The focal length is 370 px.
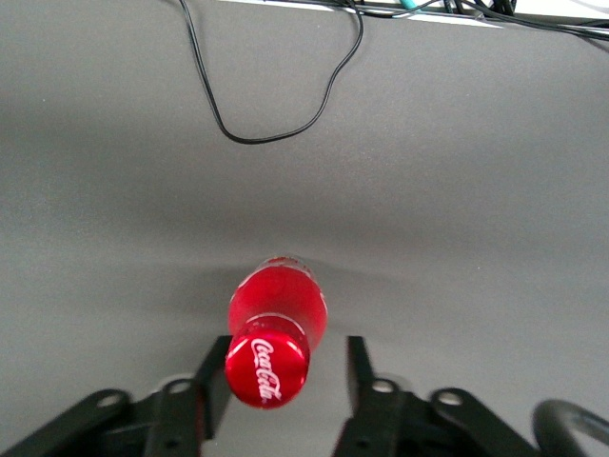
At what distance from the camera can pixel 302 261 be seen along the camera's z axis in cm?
29.4

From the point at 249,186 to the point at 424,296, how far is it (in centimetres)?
16.8

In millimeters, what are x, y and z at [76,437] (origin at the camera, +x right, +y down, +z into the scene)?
(-56, 50, 87)

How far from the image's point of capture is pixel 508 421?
301 mm

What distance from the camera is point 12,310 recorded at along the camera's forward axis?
28.1 cm

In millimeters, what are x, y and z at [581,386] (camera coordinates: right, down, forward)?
(230, 132, 305)

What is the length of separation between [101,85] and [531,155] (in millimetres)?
356

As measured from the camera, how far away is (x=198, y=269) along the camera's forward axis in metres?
0.290

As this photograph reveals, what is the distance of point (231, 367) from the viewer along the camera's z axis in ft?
0.373

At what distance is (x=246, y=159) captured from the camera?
0.962 feet

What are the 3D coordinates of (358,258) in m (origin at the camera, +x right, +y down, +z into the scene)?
(0.040, 0.024, 0.297)

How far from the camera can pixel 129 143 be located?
0.289 m

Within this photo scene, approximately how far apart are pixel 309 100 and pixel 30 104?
0.719 ft

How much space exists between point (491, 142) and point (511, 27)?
0.329 ft

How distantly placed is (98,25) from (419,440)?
1.151 ft

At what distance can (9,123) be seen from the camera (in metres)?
0.284

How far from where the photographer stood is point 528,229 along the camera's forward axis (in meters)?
0.305

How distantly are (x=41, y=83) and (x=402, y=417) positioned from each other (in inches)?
13.55
